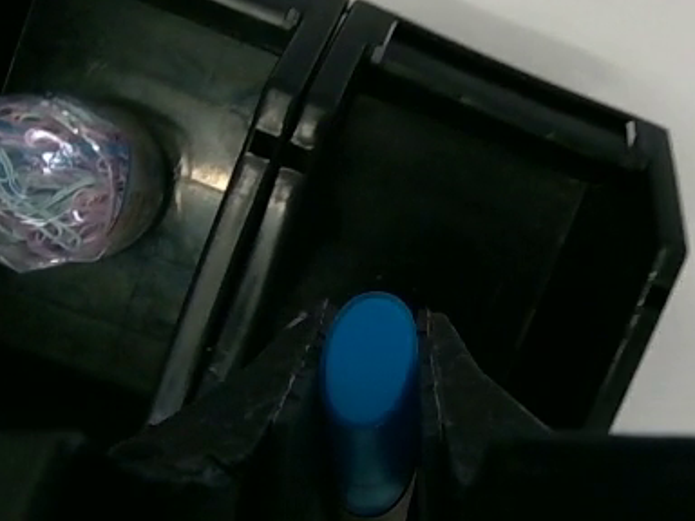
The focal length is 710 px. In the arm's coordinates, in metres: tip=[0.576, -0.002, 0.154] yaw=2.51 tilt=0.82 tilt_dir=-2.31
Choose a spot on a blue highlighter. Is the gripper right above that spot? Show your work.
Blue highlighter: pixel (371, 398)
Going straight down, the gripper lands at: (376, 322)
Error right in the picture ≈ -0.002 m
Error up in the picture ≈ -0.005 m
Picture right, in the arm's axes = (cos(yaw), sin(yaw)) = (cos(2.51), sin(2.51)) = (-0.807, 0.590)
Picture up, in the arm's axes = (-sin(yaw), cos(yaw)) = (-0.590, -0.807)
Move = error right × picture right + error up × picture up = -0.002 × (-0.807, 0.590) + (-0.005) × (-0.590, -0.807) = (0.005, 0.003) m
Goal = tip + move = (0.576, -0.002) + (0.005, 0.003) = (0.581, 0.001) m
Distance to move = √(0.005² + 0.003²) = 0.006 m
Lined up (within 0.02 m)? 0.006 < 0.02, so yes
